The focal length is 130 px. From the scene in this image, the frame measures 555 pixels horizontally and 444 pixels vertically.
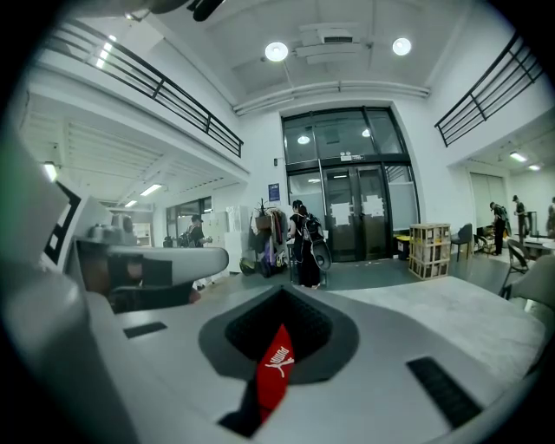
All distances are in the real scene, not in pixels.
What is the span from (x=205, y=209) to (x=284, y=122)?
3856mm

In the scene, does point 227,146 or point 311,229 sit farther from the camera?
point 227,146

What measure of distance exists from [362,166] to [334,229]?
5.891 ft

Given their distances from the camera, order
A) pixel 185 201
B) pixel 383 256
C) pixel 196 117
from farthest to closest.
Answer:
pixel 185 201
pixel 383 256
pixel 196 117

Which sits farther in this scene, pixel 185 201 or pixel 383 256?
pixel 185 201

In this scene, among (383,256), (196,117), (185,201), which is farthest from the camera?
(185,201)

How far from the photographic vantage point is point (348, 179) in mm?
3047

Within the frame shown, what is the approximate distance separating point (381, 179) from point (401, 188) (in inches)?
23.71

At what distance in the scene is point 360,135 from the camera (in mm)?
2948

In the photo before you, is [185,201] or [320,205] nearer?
[320,205]

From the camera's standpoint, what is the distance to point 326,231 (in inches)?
89.08

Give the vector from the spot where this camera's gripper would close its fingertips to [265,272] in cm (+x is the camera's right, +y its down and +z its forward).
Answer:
(-35.3, 102.8, 252.5)

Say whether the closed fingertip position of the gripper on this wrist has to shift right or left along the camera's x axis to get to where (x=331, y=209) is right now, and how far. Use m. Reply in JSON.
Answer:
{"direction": "right", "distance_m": 1.230}

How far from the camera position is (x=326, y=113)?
10.382ft

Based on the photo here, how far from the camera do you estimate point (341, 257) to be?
10.184 feet

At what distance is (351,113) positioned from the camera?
9.747 feet

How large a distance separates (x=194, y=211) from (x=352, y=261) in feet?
17.626

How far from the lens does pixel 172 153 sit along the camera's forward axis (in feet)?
5.235

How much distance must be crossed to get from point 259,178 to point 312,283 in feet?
9.059

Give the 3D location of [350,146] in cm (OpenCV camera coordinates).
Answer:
(182.9, -201.0, 302.8)

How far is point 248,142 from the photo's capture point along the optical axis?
344.0 cm

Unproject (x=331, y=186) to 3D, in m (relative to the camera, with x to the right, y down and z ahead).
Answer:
(1.240, -0.878, 3.160)

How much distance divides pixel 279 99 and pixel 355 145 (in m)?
2.441

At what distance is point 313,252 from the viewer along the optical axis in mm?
1895

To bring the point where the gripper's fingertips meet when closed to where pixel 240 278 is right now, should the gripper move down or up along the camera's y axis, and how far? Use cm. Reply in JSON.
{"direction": "down", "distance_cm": 120.2}

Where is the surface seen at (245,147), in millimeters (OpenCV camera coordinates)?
(-1083, -2151, 3458)

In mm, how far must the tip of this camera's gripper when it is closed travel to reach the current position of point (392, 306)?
606
